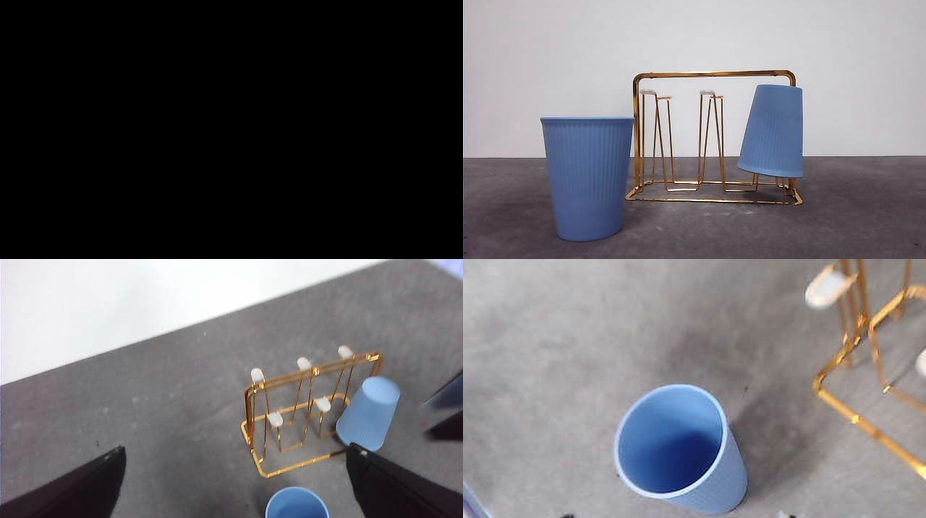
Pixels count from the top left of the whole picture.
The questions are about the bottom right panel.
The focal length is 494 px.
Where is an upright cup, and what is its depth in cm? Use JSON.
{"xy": [678, 450], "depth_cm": 41.6}
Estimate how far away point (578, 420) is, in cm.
50.8
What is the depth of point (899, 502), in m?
0.37
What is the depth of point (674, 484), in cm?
41.5
